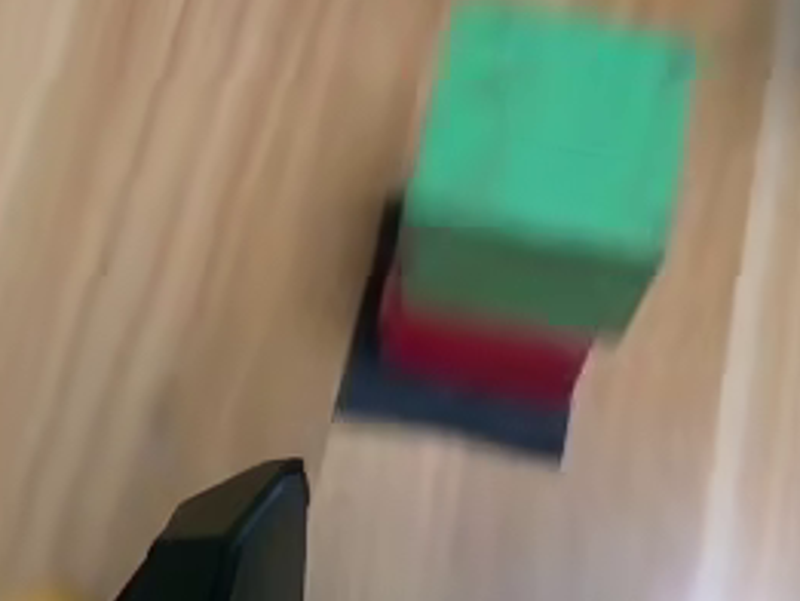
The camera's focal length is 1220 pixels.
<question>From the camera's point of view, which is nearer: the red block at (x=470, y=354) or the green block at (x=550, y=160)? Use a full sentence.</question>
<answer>Between the red block at (x=470, y=354) and the green block at (x=550, y=160), the one more in the foreground is the green block.</answer>
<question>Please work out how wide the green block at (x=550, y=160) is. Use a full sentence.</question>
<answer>To grasp the green block at (x=550, y=160), the gripper must open about 0.04 m.</answer>
